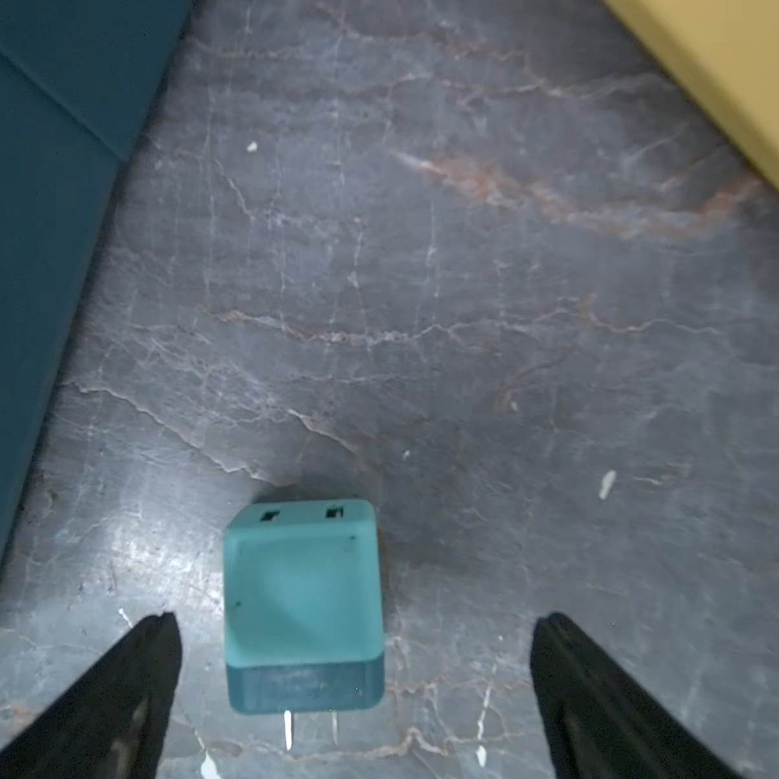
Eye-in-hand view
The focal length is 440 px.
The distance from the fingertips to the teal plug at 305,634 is 21mm.
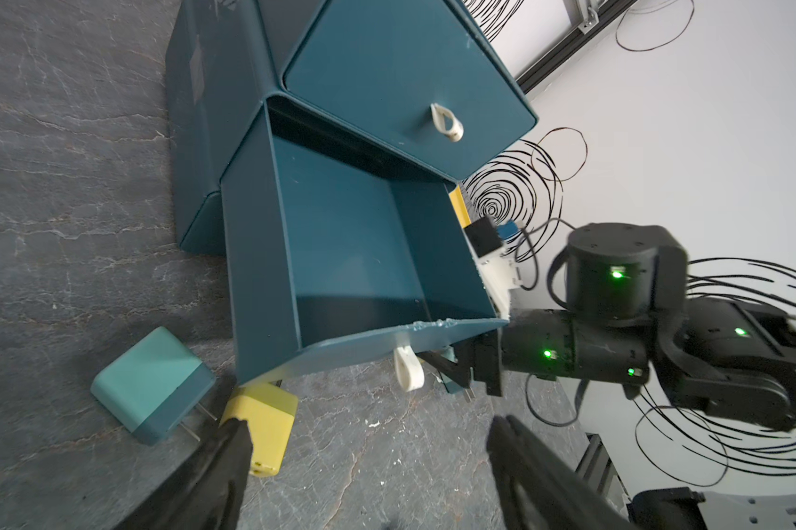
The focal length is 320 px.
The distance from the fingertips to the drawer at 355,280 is 151mm.
